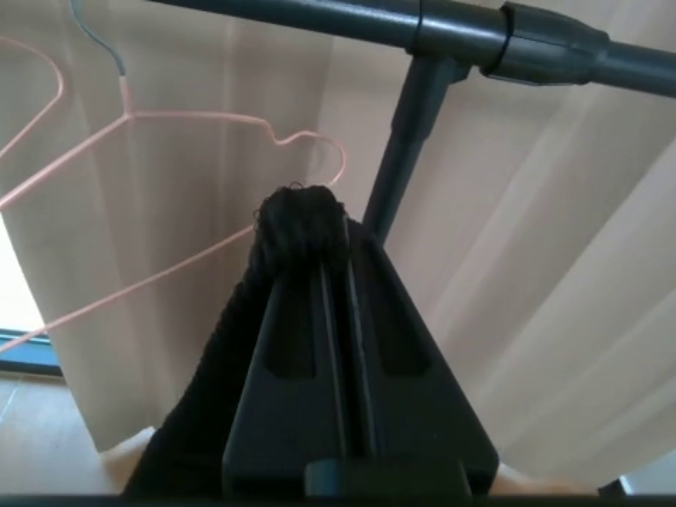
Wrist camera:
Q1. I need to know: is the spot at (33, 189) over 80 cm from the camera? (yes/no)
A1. no

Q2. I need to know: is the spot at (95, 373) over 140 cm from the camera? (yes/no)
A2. no

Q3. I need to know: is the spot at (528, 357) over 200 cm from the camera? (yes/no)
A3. no

